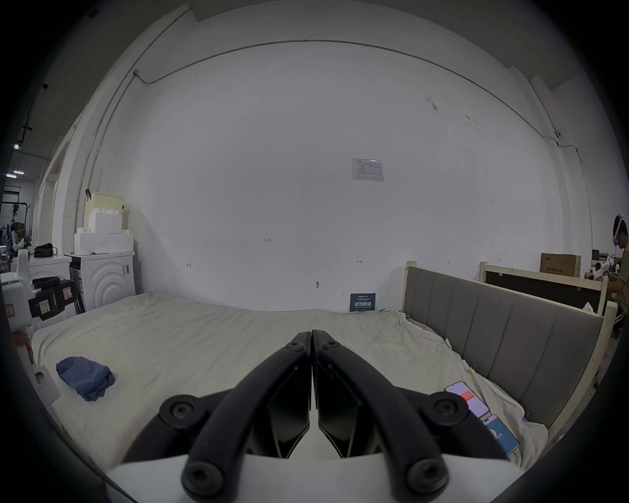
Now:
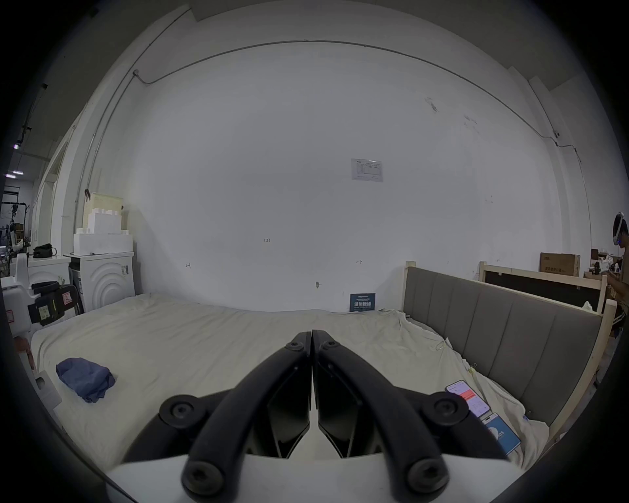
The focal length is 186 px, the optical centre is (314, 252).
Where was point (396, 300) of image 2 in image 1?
[397, 300]
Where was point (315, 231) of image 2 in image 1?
[317, 231]
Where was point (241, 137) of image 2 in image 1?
[243, 137]
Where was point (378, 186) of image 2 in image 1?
[379, 187]
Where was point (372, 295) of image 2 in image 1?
[373, 295]
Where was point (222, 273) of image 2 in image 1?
[224, 273]
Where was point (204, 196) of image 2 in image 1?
[206, 196]
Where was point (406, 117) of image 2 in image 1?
[407, 118]
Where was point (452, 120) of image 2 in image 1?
[452, 120]
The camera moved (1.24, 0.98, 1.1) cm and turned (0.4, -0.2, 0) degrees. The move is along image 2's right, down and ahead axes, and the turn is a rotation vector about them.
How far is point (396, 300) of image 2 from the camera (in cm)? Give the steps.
Same point in image 1: (397, 300)
Lens distortion: too large to triangulate
Depth ≈ 109.7 cm
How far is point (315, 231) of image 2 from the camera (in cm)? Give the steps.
Same point in image 1: (317, 231)
Lens distortion: small
With the camera's turn undone = (317, 231) rotated by (-0.4, 0.2, 0) degrees = (318, 232)
Shift in x = 318 - 315 = 3 px, too small to triangulate
Depth ≈ 111.1 cm
